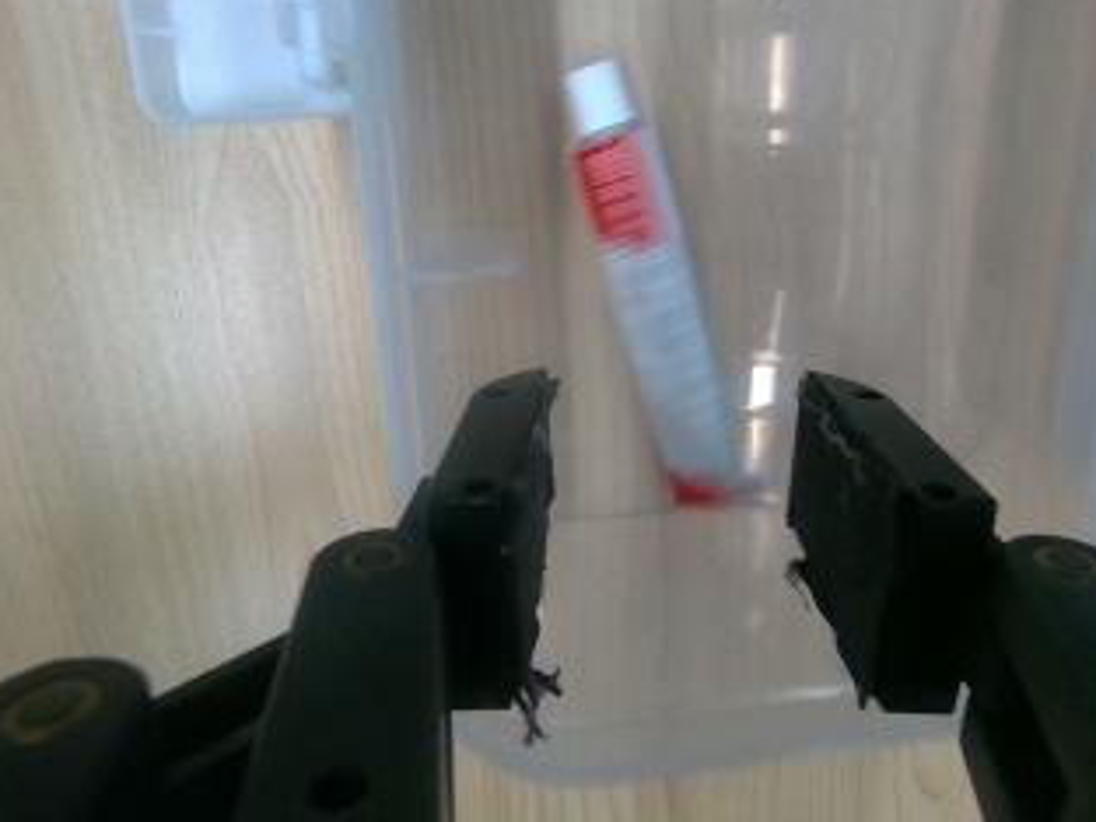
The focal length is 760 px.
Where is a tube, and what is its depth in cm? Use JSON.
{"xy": [653, 281], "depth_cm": 21.0}
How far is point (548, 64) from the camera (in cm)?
20.5
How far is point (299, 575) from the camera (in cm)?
23.8
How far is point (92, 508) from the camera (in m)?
0.222
